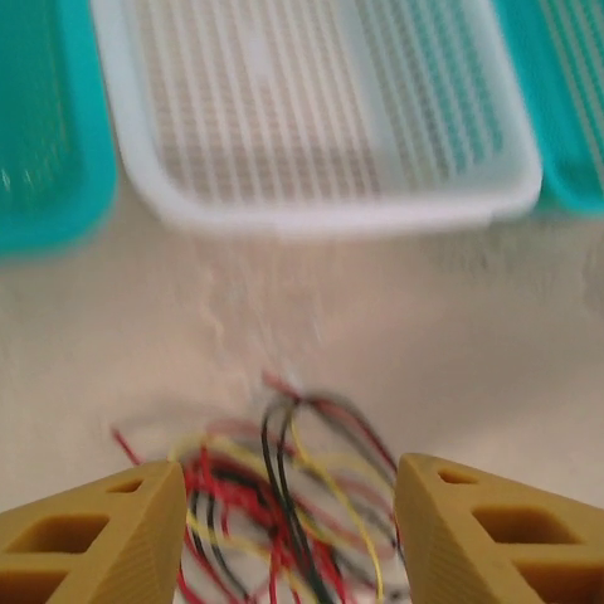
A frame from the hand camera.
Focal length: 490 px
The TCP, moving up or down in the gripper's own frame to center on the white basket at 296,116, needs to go 3.4 cm up.
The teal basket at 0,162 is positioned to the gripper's left.
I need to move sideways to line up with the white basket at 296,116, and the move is 0.8 cm right.
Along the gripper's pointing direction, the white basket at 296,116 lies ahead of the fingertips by 32.0 cm.
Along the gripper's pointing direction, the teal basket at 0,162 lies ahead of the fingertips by 20.7 cm.
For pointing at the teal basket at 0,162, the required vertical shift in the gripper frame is up.
